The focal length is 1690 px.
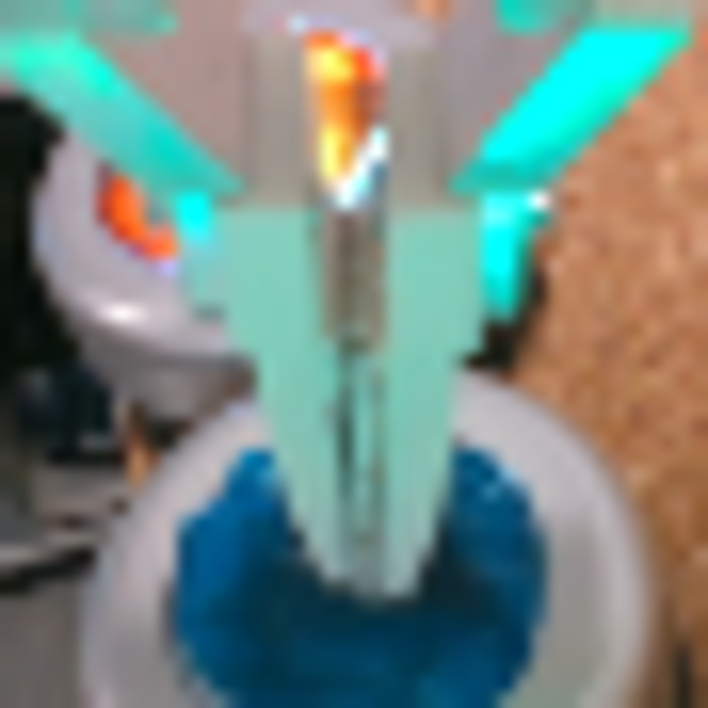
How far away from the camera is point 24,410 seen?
164.9 centimetres

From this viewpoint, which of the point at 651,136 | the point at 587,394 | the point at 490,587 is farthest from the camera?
the point at 651,136

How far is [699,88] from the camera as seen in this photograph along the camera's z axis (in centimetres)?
27.3

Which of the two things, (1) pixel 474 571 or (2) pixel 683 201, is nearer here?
(1) pixel 474 571

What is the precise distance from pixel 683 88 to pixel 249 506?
0.12 metres

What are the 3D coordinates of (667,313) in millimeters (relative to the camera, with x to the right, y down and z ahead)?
(46, -6, 246)

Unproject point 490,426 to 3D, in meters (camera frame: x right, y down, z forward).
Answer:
(0.016, 0.009, 0.199)

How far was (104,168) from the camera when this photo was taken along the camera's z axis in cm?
24.4

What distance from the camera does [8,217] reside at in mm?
1554

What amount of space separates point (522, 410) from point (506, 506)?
1.9 centimetres

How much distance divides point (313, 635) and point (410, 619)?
10 mm

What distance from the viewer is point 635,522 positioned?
19.3 cm

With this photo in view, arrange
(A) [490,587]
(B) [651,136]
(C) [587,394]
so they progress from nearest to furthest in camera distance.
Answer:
1. (A) [490,587]
2. (C) [587,394]
3. (B) [651,136]

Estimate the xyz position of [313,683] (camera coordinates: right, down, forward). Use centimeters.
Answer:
(-0.4, 3.5, 17.7)

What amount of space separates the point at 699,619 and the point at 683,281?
0.06 metres

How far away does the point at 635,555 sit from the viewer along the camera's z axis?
18.9 cm

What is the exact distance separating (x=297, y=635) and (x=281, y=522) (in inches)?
0.53

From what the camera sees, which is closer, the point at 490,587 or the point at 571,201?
the point at 490,587

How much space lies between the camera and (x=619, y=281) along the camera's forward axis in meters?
0.25

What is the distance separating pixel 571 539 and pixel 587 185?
0.303 feet

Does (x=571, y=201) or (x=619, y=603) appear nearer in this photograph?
(x=619, y=603)

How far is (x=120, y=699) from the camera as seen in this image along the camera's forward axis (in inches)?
7.37

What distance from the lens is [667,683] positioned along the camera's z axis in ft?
0.62
